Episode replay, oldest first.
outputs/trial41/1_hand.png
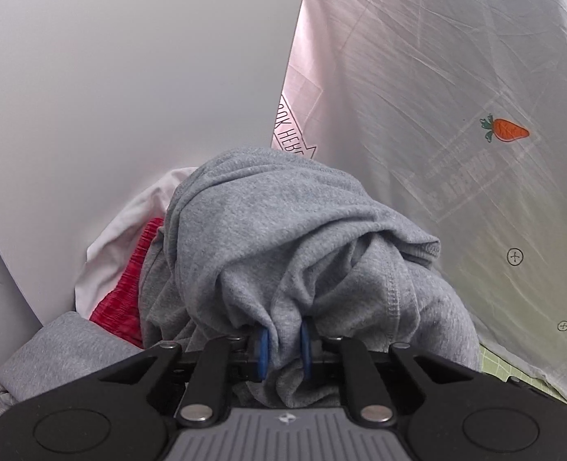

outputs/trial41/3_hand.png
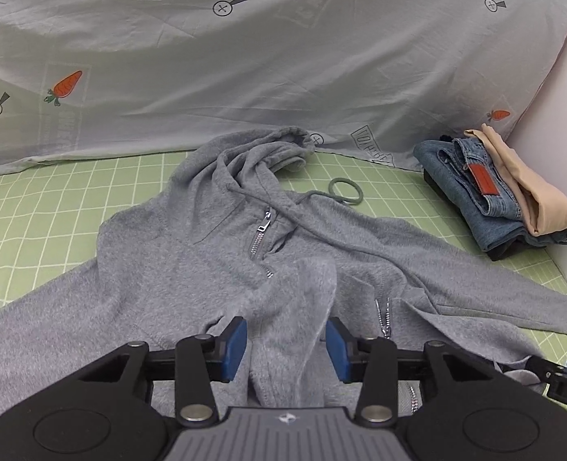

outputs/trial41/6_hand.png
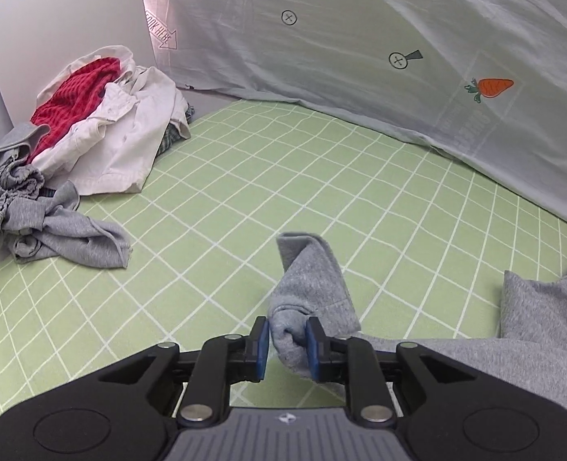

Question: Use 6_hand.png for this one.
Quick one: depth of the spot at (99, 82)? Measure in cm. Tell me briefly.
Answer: Around 43 centimeters.

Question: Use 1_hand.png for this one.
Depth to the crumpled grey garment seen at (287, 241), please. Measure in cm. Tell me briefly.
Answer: Estimated at 13 centimeters.

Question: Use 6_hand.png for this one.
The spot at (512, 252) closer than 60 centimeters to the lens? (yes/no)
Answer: yes

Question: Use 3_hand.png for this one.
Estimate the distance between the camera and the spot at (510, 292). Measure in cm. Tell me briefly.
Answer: Looks like 38 centimeters.

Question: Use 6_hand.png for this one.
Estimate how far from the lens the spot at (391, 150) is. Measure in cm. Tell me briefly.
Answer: The camera is 41 centimeters from the spot at (391, 150).

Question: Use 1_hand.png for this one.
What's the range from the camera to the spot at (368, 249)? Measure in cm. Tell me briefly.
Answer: It's 13 centimeters away.

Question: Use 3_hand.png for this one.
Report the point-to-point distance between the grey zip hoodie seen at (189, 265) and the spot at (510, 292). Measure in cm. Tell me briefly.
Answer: It comes to 47 centimeters.

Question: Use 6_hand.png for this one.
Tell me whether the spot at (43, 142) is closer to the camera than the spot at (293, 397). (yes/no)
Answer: no

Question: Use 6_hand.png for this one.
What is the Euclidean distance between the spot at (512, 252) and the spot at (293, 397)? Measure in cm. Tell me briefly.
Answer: They're about 28 centimeters apart.

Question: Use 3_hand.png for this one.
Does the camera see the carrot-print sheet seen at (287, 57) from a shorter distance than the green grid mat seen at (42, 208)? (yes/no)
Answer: no

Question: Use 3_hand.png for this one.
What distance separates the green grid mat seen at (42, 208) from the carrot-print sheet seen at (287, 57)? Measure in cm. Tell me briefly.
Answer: Somewhere around 44 centimeters.

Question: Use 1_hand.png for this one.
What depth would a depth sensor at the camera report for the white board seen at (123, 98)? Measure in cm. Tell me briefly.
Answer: That's 21 centimeters.

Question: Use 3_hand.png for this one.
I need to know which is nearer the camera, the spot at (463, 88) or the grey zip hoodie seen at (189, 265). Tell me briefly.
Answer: That would be the grey zip hoodie seen at (189, 265).

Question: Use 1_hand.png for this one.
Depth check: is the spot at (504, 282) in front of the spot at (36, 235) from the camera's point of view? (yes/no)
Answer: no

